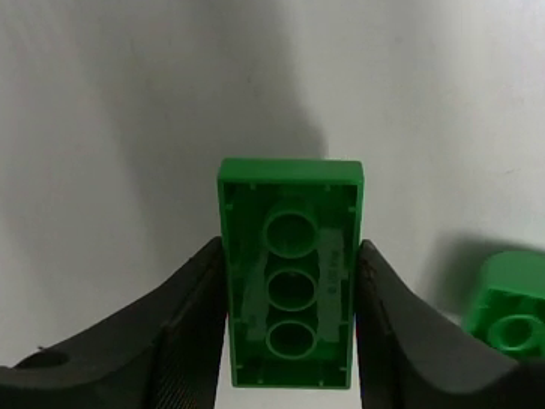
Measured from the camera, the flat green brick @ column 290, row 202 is 132 mm away.
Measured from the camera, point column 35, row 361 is 79 mm away.
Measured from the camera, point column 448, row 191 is 159 mm away.
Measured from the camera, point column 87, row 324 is 194 mm away.
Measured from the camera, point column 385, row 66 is 142 mm away.
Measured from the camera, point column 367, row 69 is 143 mm away.
